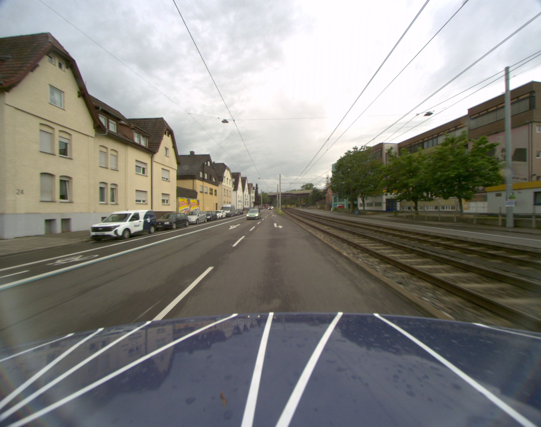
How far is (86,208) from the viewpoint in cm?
1598

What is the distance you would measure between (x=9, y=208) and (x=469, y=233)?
29242 millimetres

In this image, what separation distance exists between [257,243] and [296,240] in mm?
2736

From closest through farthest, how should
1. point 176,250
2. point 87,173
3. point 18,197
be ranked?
point 176,250 → point 18,197 → point 87,173

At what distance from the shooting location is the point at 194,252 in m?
8.35

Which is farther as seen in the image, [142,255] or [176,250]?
[176,250]

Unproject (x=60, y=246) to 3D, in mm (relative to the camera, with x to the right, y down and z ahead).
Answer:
(-11217, 1729, 11010)

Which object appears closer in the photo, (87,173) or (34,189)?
(34,189)

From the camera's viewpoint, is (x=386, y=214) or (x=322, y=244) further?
(x=386, y=214)

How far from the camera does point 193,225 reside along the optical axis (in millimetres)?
22392

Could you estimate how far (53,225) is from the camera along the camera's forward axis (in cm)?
1387

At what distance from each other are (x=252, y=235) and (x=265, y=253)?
5452 millimetres

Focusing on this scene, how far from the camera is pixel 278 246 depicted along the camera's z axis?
9.90 m

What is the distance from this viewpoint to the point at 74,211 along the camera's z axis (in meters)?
15.1

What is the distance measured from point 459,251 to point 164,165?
1131 inches

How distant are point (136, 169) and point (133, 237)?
547 inches

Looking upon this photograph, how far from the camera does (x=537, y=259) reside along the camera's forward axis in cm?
664

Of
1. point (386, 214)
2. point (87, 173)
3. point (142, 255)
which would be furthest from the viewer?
point (386, 214)

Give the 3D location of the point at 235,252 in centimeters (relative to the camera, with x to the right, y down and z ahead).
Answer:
(-138, 155, 804)

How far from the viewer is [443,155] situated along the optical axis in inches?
765

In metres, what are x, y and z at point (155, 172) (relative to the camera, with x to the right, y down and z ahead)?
(-13.68, -4.87, 24.38)

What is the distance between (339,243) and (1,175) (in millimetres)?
18547

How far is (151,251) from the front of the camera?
900 centimetres
